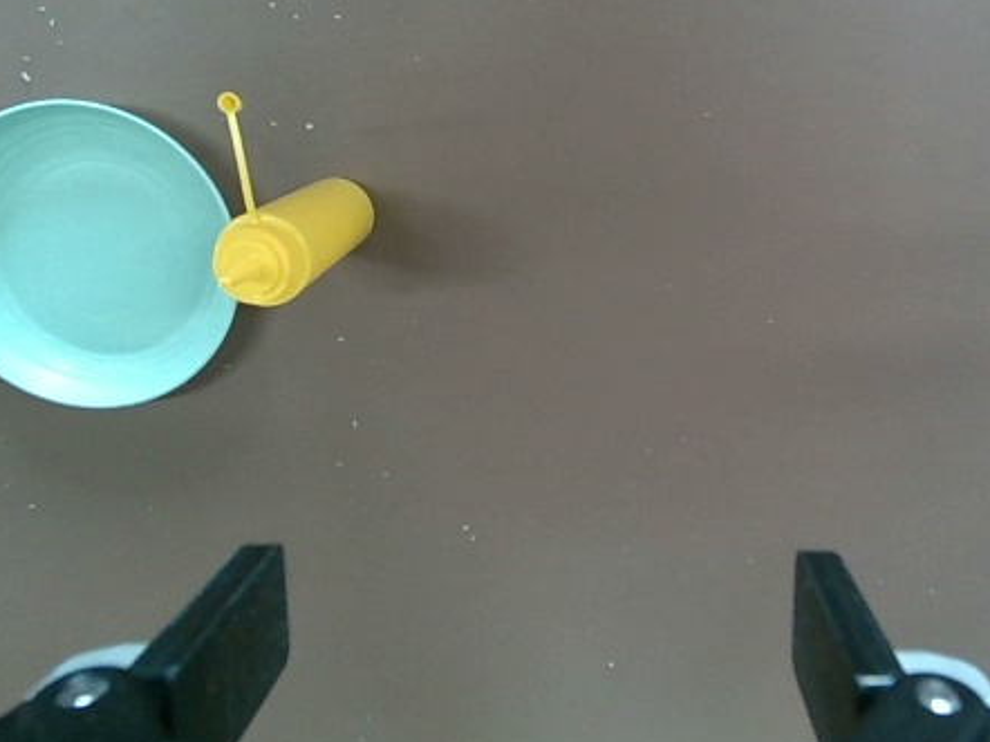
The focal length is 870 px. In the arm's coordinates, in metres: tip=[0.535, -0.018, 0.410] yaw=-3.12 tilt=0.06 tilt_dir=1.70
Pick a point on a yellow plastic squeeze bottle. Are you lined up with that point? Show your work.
Yellow plastic squeeze bottle: pixel (274, 249)
Going straight down, the gripper lands at: (578, 236)
Offset right in the image ≈ -0.145 m
Offset up in the image ≈ 0.019 m
Image right, in the arm's axes = (cos(yaw), sin(yaw)) = (cos(-3.12), sin(-3.12)) = (-1.000, -0.022)
Image up, in the arm's axes = (-sin(yaw), cos(yaw)) = (0.022, -1.000)
Move = offset right × image right + offset up × image up = -0.145 × (-1.000, -0.022) + 0.019 × (0.022, -1.000) = (0.145, -0.016) m
New position = tip + move = (0.535, -0.018) + (0.145, -0.016) = (0.680, -0.034) m
Distance to move = √(0.145² + (-0.016)²) = 0.146 m
Lined up (within 0.02 m)? 0.146 ≥ 0.02, so no
